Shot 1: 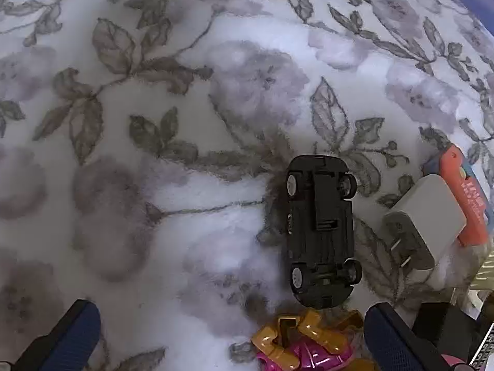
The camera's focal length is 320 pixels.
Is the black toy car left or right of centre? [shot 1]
right
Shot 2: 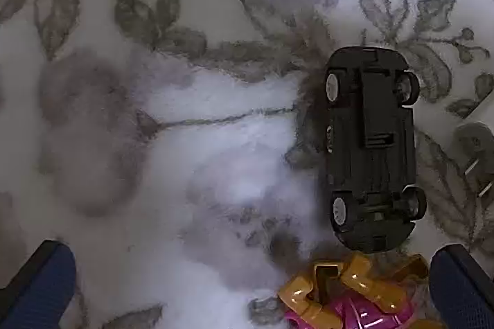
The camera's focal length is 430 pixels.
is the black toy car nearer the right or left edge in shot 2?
right
